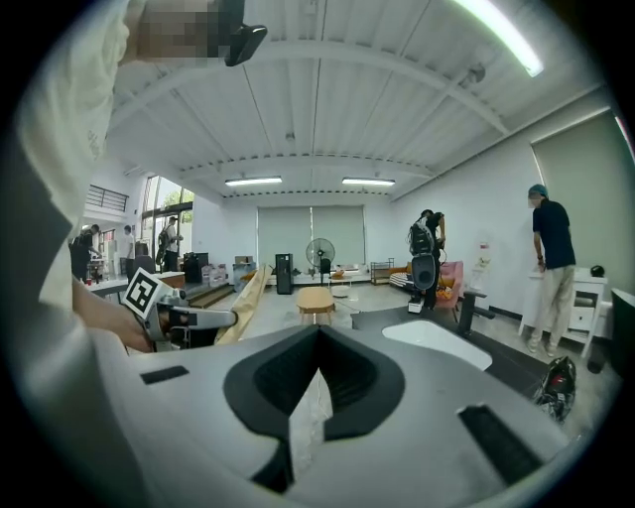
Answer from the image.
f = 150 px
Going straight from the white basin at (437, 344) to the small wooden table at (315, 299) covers 5.9 ft.
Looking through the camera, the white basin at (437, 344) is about 1.6 ft away.
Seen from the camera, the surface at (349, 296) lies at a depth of 12.1 ft.
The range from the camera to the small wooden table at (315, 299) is 7.1 ft.
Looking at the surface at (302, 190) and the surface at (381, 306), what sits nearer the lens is the surface at (381, 306).
